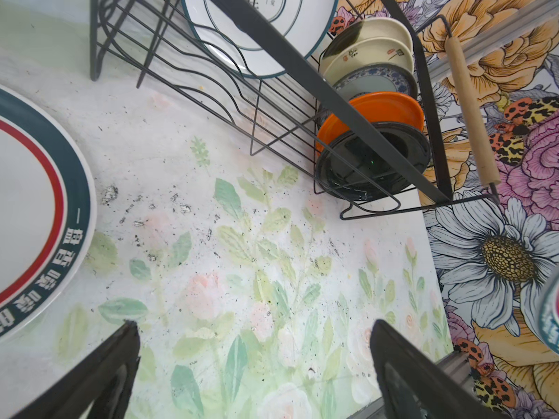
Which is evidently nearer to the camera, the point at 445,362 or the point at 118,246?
the point at 118,246

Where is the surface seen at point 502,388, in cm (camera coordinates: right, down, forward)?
(51.1, 38.6, 61.5)

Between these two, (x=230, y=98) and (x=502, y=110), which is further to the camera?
(x=502, y=110)

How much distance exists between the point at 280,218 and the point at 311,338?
0.15 metres

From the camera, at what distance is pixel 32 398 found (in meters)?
0.14

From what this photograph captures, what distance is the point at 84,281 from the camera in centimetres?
17.4

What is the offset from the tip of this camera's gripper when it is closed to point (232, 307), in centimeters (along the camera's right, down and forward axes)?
(-4.2, 5.2, 16.1)

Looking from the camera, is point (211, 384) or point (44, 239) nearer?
point (44, 239)

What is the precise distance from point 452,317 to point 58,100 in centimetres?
90.1

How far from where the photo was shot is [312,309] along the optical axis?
336mm

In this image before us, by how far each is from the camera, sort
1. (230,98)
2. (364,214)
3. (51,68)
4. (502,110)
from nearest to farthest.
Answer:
(51,68) < (230,98) < (364,214) < (502,110)

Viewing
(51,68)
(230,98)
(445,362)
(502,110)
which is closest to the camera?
(51,68)

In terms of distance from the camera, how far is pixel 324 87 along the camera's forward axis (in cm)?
17.5

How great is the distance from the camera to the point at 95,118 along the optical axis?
0.661 ft

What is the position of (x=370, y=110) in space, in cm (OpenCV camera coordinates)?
(11.9, -12.3, 32.2)

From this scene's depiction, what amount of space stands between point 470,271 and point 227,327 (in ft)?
2.27

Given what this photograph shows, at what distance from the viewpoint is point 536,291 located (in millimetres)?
587

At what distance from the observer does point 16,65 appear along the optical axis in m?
0.17

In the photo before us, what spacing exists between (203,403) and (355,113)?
27.6 centimetres

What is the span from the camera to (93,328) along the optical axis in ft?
0.57

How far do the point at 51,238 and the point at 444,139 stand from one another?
0.89 meters

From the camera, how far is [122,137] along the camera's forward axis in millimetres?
214

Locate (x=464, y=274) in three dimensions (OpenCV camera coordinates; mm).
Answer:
(481, 160, 679)

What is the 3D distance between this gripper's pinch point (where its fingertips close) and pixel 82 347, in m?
0.16

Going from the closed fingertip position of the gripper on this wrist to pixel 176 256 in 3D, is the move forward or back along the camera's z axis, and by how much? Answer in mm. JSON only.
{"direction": "forward", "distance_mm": 131}

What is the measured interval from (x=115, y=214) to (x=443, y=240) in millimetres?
801

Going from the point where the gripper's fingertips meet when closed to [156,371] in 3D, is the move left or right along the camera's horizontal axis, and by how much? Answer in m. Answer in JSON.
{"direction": "left", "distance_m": 0.096}
